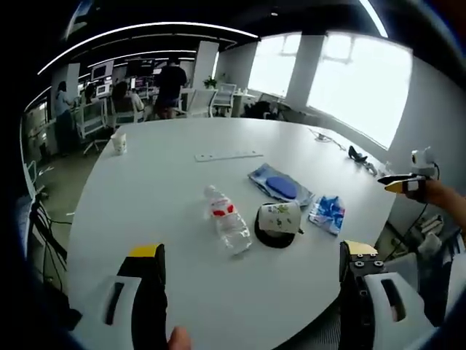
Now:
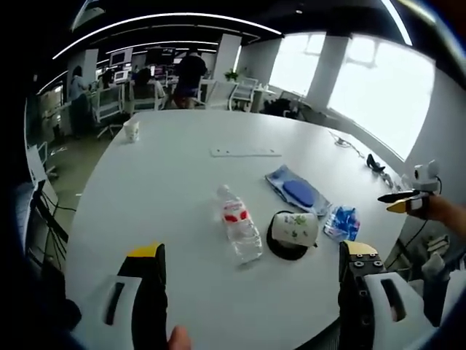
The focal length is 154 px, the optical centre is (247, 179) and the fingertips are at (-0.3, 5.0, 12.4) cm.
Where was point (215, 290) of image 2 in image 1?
[211, 282]
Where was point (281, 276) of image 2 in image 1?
[271, 265]
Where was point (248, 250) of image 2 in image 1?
[238, 241]
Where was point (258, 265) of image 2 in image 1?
[249, 255]
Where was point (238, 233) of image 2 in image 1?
[226, 227]
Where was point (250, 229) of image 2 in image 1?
[238, 221]
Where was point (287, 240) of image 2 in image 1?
[274, 229]
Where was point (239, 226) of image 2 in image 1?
[227, 220]
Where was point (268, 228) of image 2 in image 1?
[255, 220]
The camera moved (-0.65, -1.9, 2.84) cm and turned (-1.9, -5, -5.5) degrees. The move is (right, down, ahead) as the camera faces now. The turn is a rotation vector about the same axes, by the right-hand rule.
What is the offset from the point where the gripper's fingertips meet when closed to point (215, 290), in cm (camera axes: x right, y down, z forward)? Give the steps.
Match in image 1: (211, 282)
Lens distortion: too large to triangulate
Depth ≈ 21.0 cm
Right of the camera ≈ -5.4 cm
Down from the camera ≈ 18.9 cm
From the fingertips = (right, down, depth) - fingertips = (-5.4, 18.9, 21.0) - (-0.3, 5.0, 12.4) = (-5.1, 13.9, 8.6) cm
Between the fingers? no
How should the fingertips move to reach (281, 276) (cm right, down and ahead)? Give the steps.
Match in image 1: (271, 265)
Lens distortion: too large to triangulate
Depth ≈ 25.2 cm
Right of the camera ≈ 6.6 cm
Down from the camera ≈ 18.8 cm
From the fingertips = (right, down, depth) - fingertips = (6.6, 18.8, 25.2) - (-0.3, 5.0, 12.4) = (6.9, 13.8, 12.8) cm
Between the fingers? no
